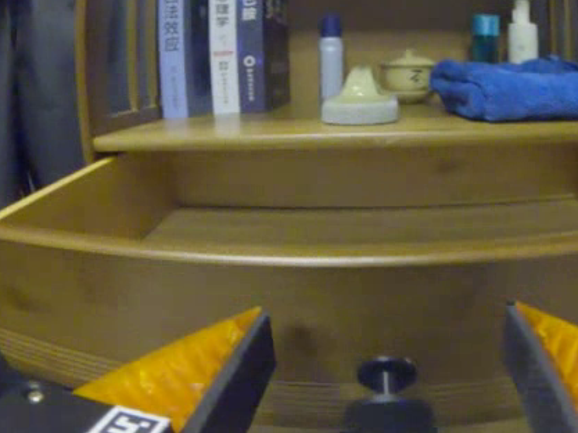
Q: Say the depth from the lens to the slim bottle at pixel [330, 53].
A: 22.4 inches
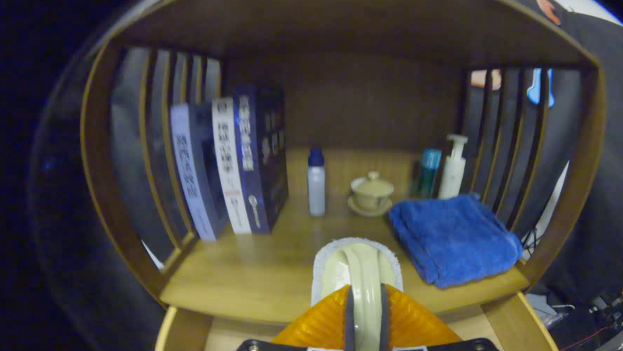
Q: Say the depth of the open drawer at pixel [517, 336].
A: 5.6 inches
